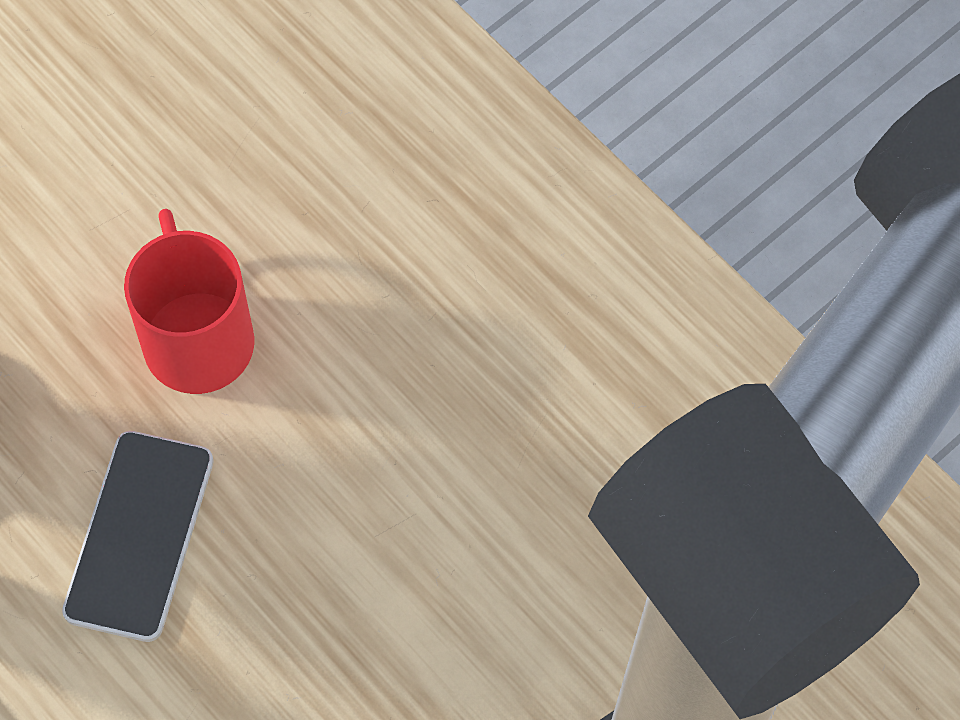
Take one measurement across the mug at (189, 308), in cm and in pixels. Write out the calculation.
Physical span ~ 13.0 cm
Endpoints: (160, 211), (215, 389)
Apparent span = sqrt((215 - 160)**2 + (389 - 211)**2) = 186 px
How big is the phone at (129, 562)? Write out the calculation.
Physical span ~ 14.2 cm
Endpoints: (108, 632), (167, 439)
Apparent span = sqrt((167 - 108)**2 + (632 - 439)**2) = 202 px
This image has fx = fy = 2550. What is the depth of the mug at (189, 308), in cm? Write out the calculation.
Distance = focal length * physical span / apparent span = 2550 * 13.0 / 186 = 178.2 cm
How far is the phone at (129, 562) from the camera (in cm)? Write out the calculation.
Distance = focal length * physical span / apparent span = 2550 * 14.2 / 202 = 179.3 cm
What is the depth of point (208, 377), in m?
1.75
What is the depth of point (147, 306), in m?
1.77
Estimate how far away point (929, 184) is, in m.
1.27
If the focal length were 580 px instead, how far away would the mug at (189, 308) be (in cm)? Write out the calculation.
Distance = focal length * physical span / apparent span = 580 * 13.0 / 186 = 40.5 cm
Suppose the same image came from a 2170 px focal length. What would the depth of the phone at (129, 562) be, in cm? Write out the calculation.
Distance = focal length * physical span / apparent span = 2170 * 14.2 / 202 = 152.5 cm
